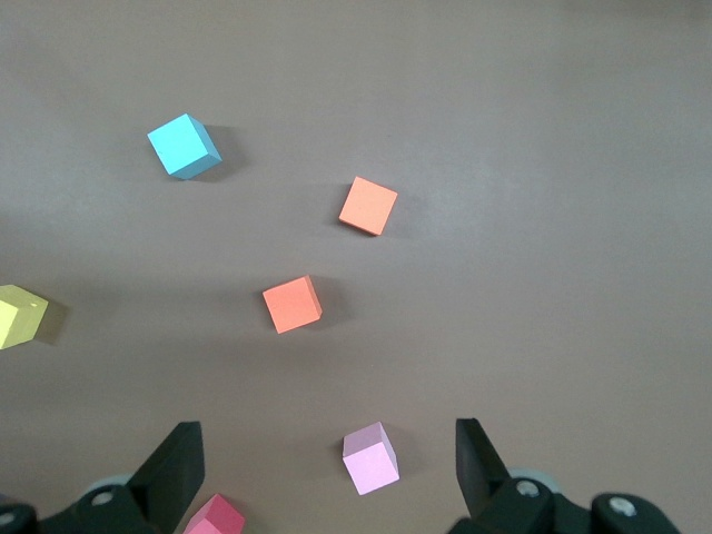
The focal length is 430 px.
Is the loose pink block at <369, 457> at less than 1400 millimetres from the camera? True or false?
True.
Is pixel <539, 53> at less than 250 millimetres from the camera? True or false?
False.
Is pixel <461, 106> at less than 1200 millimetres from the camera? True or false?
True.
Is pixel <560, 126> at less than 400 millimetres from the camera? True or false?
False.
Is pixel <38, 129> at less than 300 millimetres from the camera? True or false?
False.
Is pixel <367, 505> at less than 1000 millimetres from the camera? True or false?
True.
